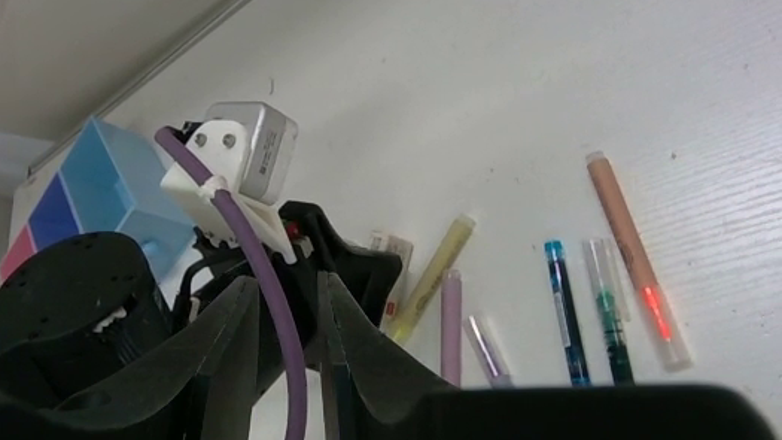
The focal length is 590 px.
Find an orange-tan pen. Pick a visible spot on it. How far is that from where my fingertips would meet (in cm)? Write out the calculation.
Where the fingertips would meet: at (287, 288), depth ≈ 14.9 cm
Orange-tan pen: at (671, 345), depth ≈ 28.2 cm
Forward = object depth - fingertip depth = 28.2 - 14.9 = 13.3 cm
Right of the fingertips ≈ 18.1 cm
Down from the fingertips ≈ 4.5 cm
Total distance = sqrt(forward^2 + right^2 + down^2) = sqrt(13.3^2 + 18.1^2 + 4.5^2) = 22.9 cm
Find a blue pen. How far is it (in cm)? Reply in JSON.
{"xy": [568, 322], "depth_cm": 31.4}
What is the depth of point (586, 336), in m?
0.312
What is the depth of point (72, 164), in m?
0.636
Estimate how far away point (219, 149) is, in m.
0.251
